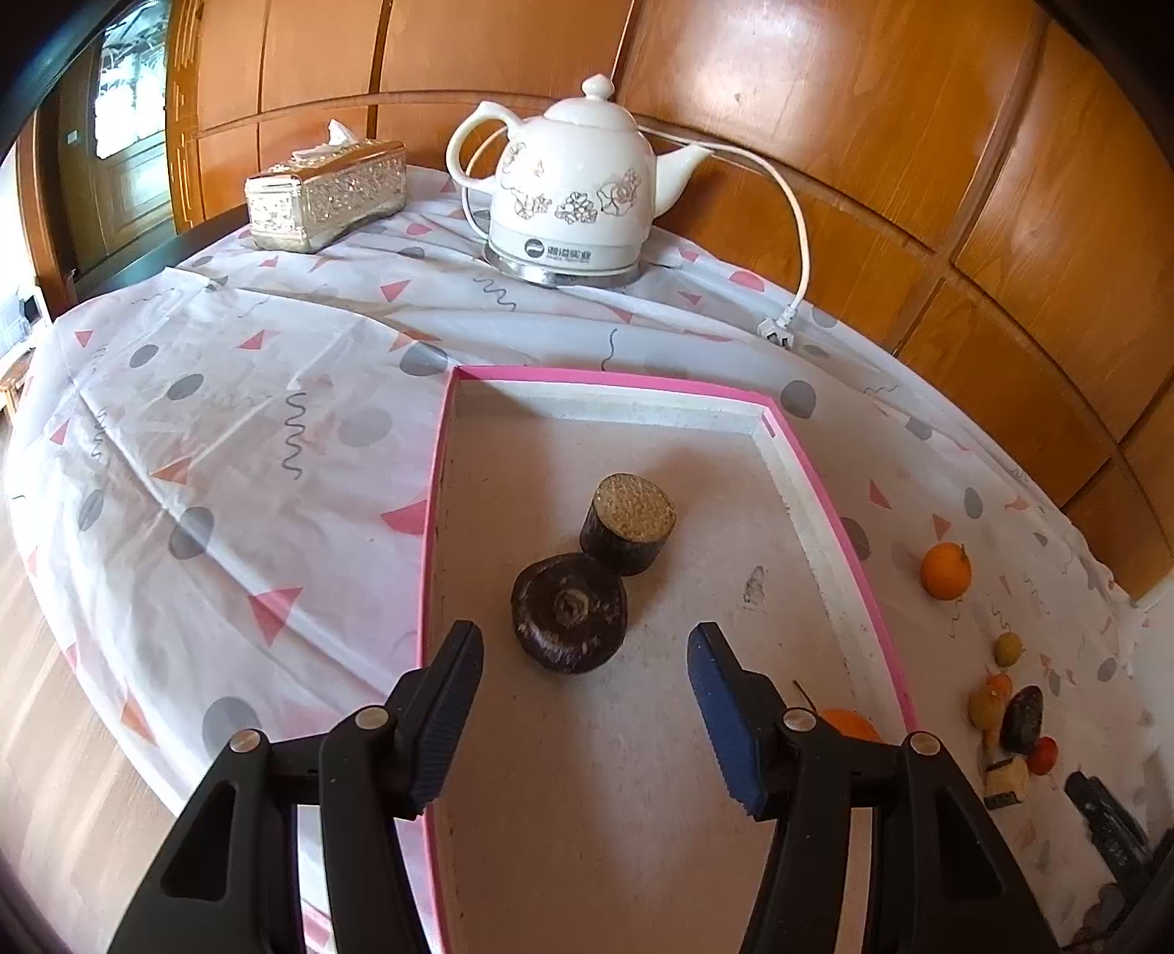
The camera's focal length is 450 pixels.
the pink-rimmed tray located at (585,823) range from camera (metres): 0.13
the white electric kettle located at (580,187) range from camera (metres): 0.29
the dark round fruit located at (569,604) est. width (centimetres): 4
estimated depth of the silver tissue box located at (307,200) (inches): 12
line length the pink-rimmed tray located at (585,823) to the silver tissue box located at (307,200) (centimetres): 53
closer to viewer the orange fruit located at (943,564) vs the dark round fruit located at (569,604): dark round fruit
